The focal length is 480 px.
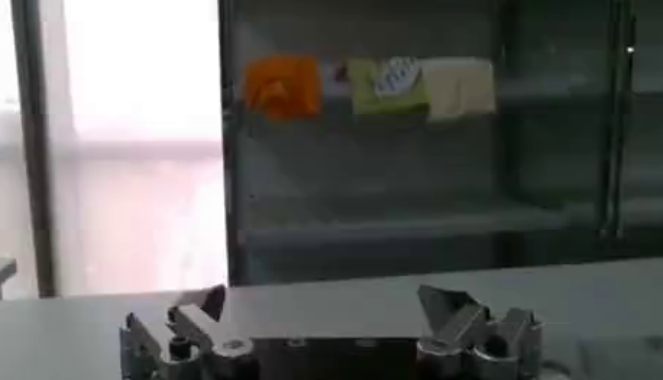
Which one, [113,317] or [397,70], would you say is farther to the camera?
[397,70]

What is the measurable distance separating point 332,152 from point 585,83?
73.2 centimetres

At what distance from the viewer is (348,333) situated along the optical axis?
20.44 inches

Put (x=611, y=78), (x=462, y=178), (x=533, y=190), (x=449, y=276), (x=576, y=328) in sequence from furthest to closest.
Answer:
(x=462, y=178) > (x=533, y=190) > (x=611, y=78) > (x=449, y=276) > (x=576, y=328)

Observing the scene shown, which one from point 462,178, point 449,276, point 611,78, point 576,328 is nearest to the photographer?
point 576,328

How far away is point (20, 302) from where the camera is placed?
58.5 centimetres

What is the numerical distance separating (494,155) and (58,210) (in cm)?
155.6

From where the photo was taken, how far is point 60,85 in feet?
5.236

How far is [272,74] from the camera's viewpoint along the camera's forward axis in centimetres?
113.2

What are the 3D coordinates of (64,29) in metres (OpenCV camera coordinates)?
(-0.929, -0.559, 1.570)

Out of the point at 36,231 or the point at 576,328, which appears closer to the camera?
the point at 576,328

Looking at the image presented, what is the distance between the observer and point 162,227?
1713 mm

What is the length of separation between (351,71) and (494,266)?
92.7 cm

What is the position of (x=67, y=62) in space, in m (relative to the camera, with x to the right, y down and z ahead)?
(-0.927, -0.446, 1.588)

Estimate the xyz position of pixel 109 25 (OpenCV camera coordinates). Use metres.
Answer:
(-0.776, -0.576, 1.590)

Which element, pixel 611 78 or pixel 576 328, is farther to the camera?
pixel 611 78

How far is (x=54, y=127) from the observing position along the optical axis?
1.616 m

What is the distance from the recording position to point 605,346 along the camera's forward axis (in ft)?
1.617

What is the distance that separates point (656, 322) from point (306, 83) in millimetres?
836

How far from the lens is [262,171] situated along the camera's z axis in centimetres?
153.3

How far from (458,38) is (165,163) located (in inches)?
43.45

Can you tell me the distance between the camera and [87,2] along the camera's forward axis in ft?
5.148

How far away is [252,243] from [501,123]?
96.0 centimetres
